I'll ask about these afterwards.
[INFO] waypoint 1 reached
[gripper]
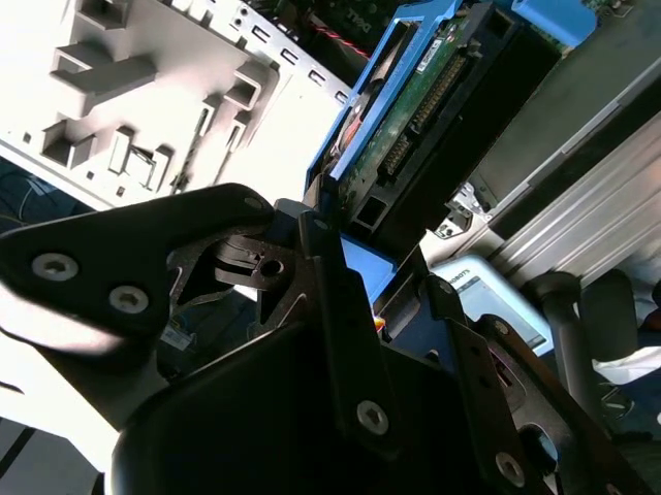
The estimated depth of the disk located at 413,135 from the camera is 12.6 centimetres.
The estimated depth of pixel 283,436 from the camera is 6.5 centimetres.
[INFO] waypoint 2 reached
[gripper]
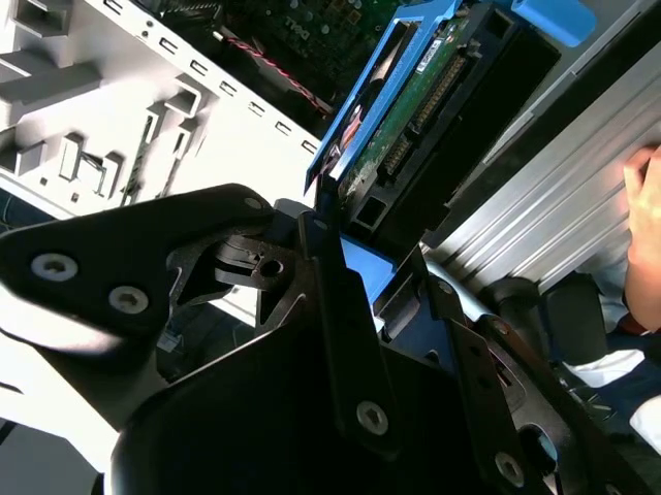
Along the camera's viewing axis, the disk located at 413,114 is 12.1 centimetres out.
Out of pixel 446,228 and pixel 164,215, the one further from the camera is pixel 446,228.
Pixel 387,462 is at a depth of 6.6 centimetres.
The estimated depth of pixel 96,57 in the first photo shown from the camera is 41.3 centimetres.
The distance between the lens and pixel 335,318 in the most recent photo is 8.5 centimetres.
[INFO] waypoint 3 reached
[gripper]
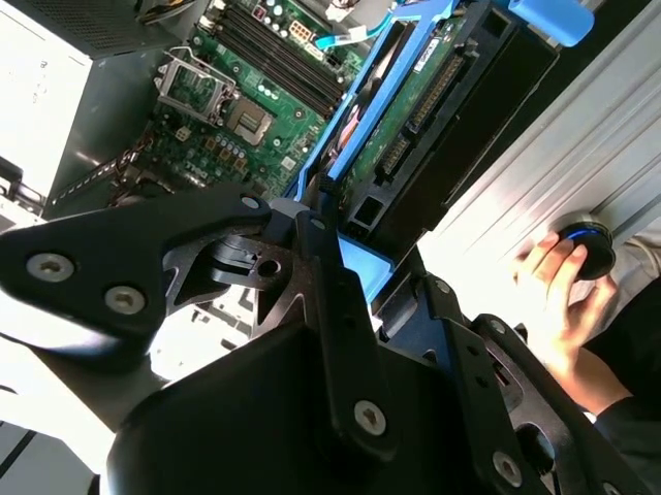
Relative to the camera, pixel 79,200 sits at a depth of 37.9 centimetres.
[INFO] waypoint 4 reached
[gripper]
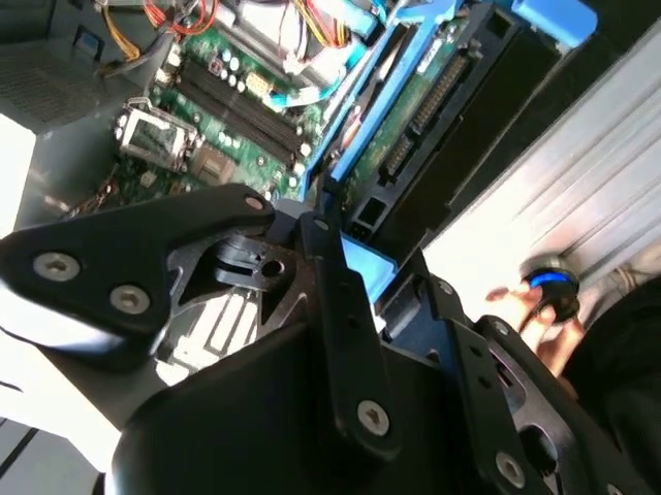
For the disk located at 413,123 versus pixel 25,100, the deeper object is pixel 25,100.
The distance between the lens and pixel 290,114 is 39.0 centimetres.
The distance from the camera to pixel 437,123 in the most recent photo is 11.2 centimetres.
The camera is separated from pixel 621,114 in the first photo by 27.2 centimetres.
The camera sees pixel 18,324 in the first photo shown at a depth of 6.4 centimetres.
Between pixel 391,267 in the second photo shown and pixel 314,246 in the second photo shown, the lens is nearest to pixel 314,246 in the second photo shown.
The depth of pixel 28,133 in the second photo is 46.7 centimetres.
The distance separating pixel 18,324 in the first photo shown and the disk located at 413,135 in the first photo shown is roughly 10.8 centimetres.
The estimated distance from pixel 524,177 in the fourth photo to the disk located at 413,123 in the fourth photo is 35.6 centimetres.
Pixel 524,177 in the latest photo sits 42.0 centimetres from the camera.
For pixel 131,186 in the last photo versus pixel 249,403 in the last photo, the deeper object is pixel 131,186 in the last photo.
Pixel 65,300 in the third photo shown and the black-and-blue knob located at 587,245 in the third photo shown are 48.5 centimetres apart.
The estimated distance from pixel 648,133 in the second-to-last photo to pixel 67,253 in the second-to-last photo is 51.5 centimetres.
